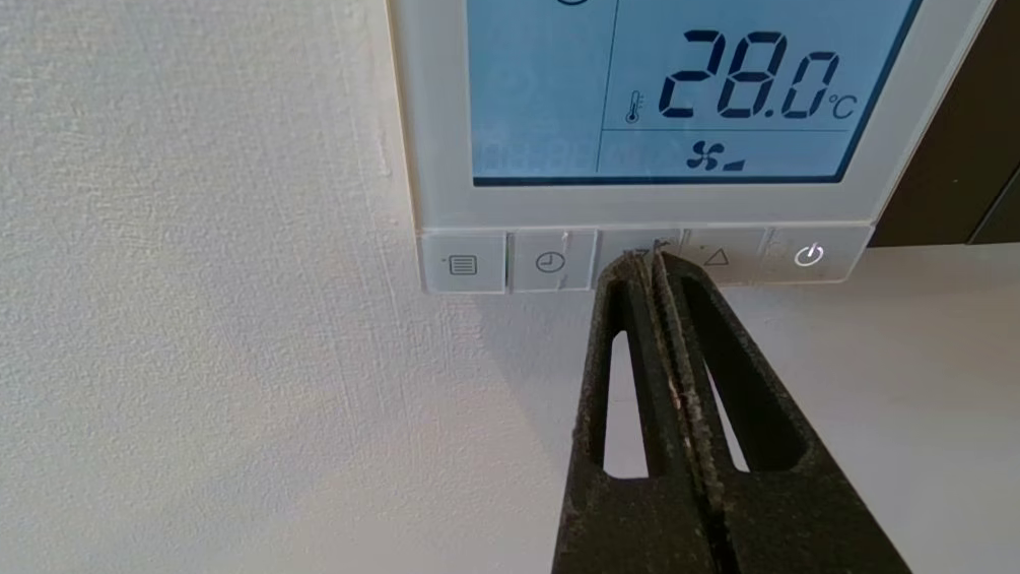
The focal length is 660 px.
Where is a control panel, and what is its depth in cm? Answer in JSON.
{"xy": [655, 204], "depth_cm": 11.2}
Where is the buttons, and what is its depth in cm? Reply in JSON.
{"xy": [550, 263], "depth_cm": 11.9}
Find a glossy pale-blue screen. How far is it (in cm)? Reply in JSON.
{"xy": [675, 59], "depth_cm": 9.3}
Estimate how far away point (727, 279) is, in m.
0.127
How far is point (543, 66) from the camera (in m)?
0.093
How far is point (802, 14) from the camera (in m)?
0.091
